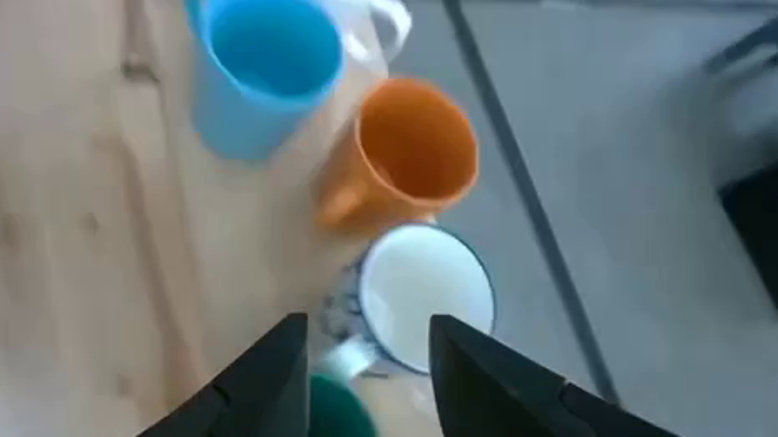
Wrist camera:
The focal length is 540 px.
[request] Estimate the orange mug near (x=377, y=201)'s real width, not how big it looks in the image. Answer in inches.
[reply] 3.1 inches wide.
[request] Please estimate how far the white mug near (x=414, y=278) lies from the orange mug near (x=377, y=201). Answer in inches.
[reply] ~2.3 inches
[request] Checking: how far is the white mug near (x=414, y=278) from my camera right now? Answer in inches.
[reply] The white mug near (x=414, y=278) sits about 11.6 inches away.
